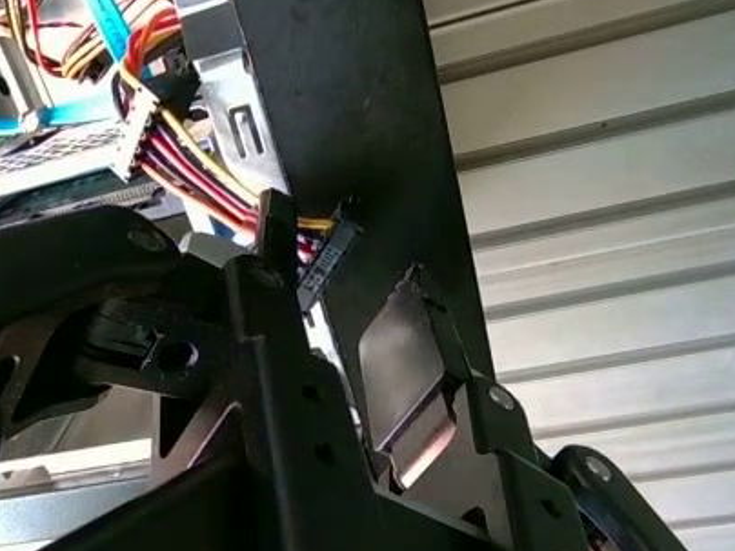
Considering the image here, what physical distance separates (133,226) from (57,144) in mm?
135

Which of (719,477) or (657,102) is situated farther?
(719,477)

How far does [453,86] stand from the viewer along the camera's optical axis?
322 millimetres

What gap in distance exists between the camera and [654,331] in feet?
1.223

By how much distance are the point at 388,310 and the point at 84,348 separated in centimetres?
7.0

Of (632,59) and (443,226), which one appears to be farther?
(632,59)

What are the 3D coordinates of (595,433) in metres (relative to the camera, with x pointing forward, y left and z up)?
(0.401, -0.123, -0.086)

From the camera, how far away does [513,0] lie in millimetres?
307

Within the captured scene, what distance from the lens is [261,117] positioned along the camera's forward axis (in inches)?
6.12

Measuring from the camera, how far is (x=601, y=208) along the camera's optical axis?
34.5 centimetres

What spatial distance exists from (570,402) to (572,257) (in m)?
0.085

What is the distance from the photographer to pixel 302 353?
9.7 centimetres

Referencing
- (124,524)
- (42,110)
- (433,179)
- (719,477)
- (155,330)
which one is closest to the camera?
(124,524)

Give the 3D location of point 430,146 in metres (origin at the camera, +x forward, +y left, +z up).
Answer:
(0.153, -0.012, 0.026)

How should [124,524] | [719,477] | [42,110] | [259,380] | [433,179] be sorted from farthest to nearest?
[719,477] → [42,110] → [433,179] → [259,380] → [124,524]

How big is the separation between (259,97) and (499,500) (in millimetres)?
98

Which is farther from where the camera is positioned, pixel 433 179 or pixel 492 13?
pixel 492 13

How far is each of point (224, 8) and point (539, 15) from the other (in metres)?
0.197

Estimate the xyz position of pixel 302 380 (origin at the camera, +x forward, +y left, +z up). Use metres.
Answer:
(0.091, 0.008, -0.014)

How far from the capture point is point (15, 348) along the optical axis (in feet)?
0.273

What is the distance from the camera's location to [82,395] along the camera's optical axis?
0.110m

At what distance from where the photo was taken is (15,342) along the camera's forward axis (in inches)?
3.24
